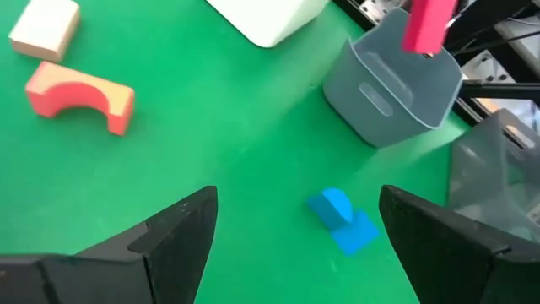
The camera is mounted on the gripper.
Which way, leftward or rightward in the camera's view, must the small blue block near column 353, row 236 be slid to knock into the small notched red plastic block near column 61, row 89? leftward
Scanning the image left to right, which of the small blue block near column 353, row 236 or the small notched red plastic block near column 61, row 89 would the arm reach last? the small blue block
